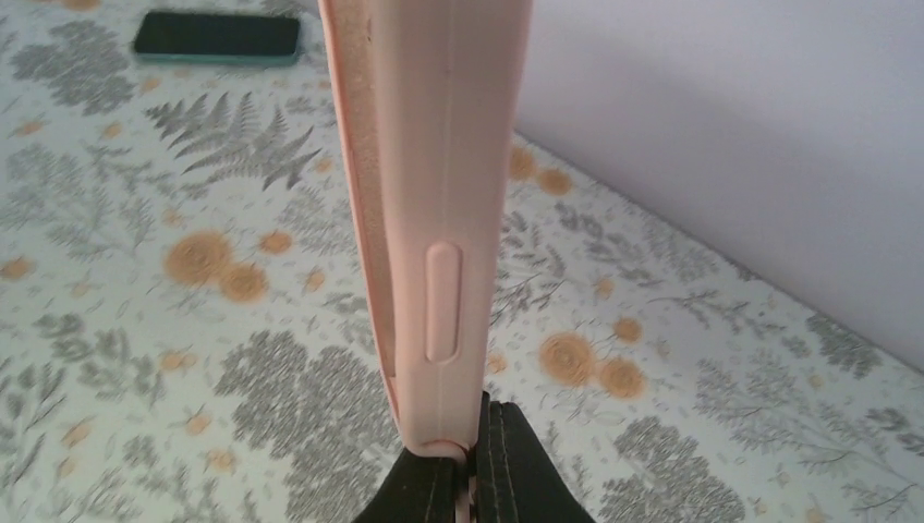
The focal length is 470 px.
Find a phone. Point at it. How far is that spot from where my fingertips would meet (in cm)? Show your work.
Where the fingertips would meet: at (473, 432), depth ≈ 9.5 cm
Phone: at (181, 37), depth ≈ 44.4 cm
Forward = object depth - fingertip depth = 44.4 - 9.5 = 34.9 cm
Right of the fingertips ≈ -27.3 cm
Down from the fingertips ≈ -25.3 cm
Total distance = √(forward² + right² + down²) = √(34.9² + (-27.3)² + (-25.3)²) = 51.0 cm
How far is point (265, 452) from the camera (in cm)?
28.7
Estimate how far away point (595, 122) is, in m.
0.387
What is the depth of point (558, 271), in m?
0.370
